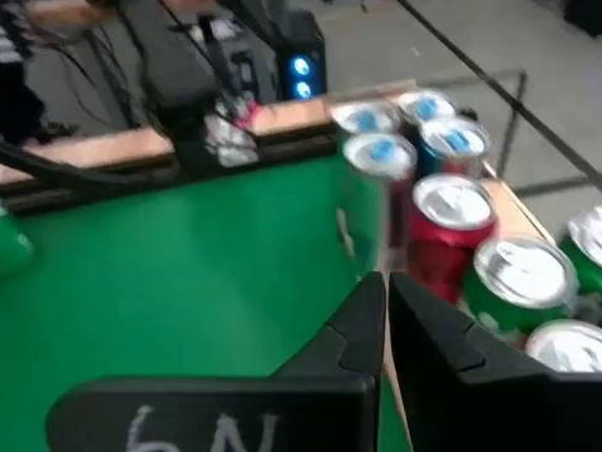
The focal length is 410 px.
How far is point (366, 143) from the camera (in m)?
0.318
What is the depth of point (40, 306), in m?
0.441
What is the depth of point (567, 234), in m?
0.266
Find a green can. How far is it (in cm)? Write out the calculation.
Position in the image: (519, 286)
Opposite edges: (468, 306), (568, 260)
Size in the image = √((568 - 468)² + (306 - 260)²) = 110 px
Physical size ≈ 6.4 cm
Depth = focal length × physical size / size in the image = 410 × 6.4 / 110 = 23.9 cm
